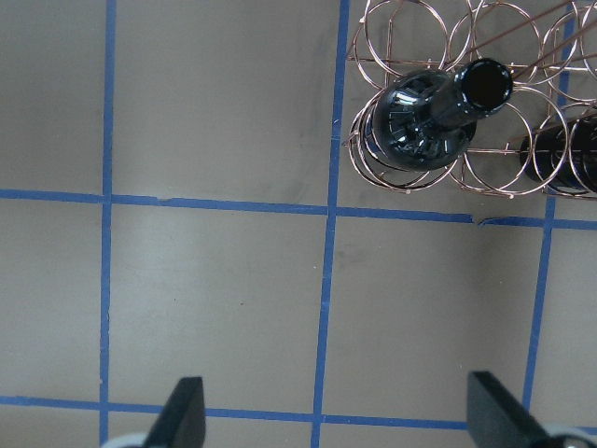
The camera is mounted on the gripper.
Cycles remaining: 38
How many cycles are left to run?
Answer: 38 cycles
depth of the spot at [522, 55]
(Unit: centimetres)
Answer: 45.3
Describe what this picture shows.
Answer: A wrist-camera view of a gray surface with a blue grid, a coiled copper-colored wire rack with dark bottles at the top right, and two dark gripper fingertips at the bottom edge.
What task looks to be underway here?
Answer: It looks like bottle handling, either loading or unloading a coiled wire rack.
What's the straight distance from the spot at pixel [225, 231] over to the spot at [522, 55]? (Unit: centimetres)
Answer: 36.8
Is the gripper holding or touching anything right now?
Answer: No, the gripper's jaws are open with nothing between them.
